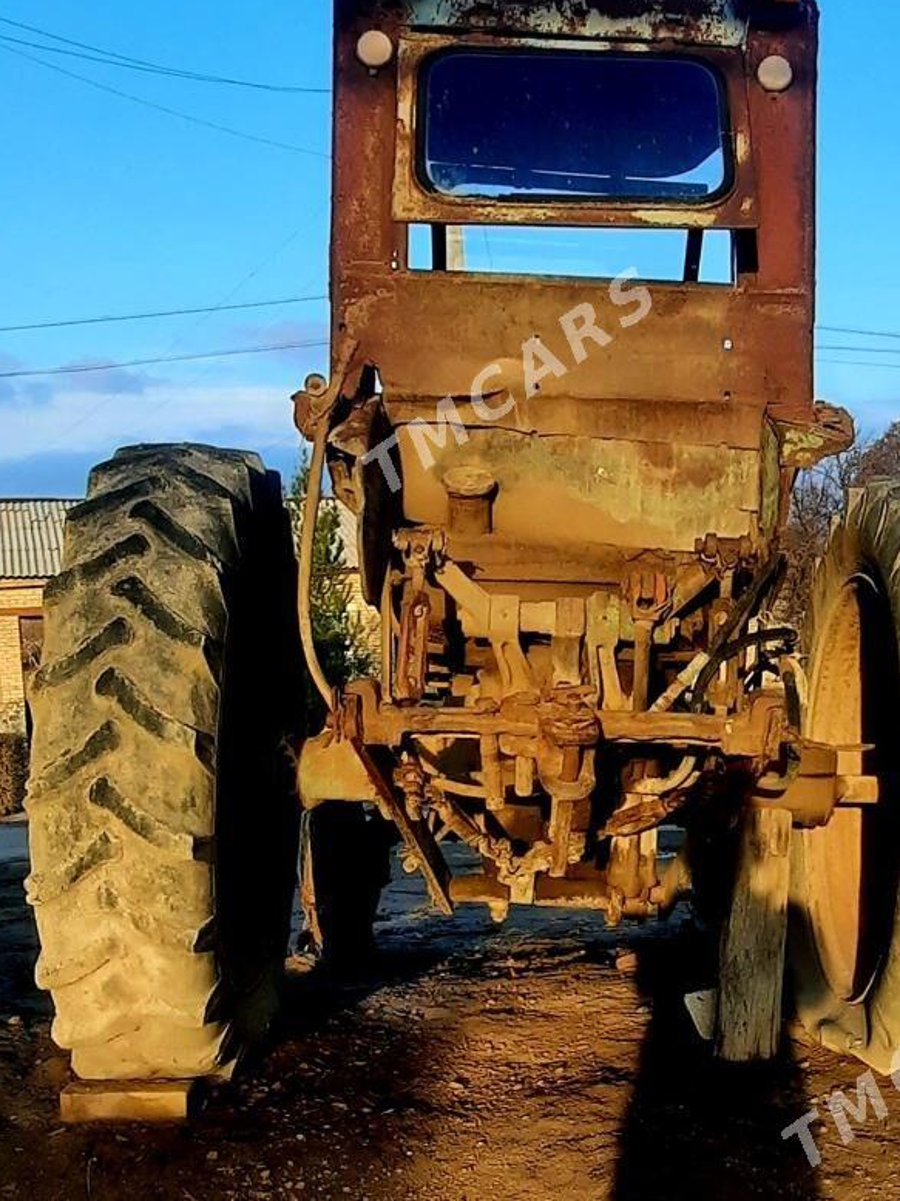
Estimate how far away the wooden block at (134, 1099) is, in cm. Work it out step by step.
Edge pixels: (59, 1103), (192, 1102)
Real size ≈ 32.7 cm
Size in pixels = √((192 − 59)² + (1103 − 1102)²) = 133 px
Focal length ≈ 1330 px
Depth = focal length × real size / size in pixels = 1330 × 32.7 / 133 = 327.0 cm
